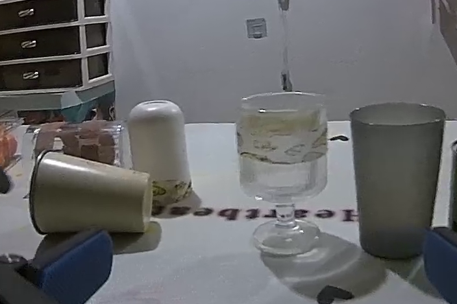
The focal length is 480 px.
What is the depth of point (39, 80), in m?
1.265
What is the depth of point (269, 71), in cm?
138.5
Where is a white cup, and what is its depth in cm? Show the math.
Location: (158, 145)
Edges: (130, 157), (186, 150)
Apparent size = √((186 - 130)² + (157 - 150)²) = 56 px
Actual size ≈ 6.1 cm
Distance = focal length × actual size / apparent size = 480 × 6.1 / 56 = 52.3 cm
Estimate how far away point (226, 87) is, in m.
1.413
